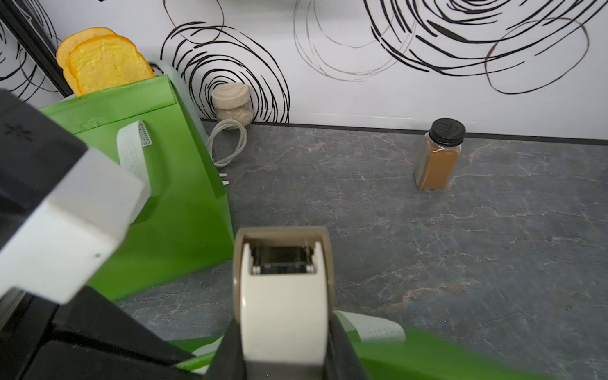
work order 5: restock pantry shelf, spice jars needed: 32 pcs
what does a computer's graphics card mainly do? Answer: renders images for the display
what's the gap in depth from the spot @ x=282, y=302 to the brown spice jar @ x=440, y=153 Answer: 0.33 m
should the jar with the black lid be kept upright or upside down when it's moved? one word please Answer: upright
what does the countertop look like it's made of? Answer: it looks like dark grey stone or a stone-look laminate with pale veins.
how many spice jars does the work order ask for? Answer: the work order asks for 32 pcs.
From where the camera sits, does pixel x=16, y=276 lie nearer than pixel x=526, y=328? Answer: yes
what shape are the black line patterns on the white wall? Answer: rough concentric circles
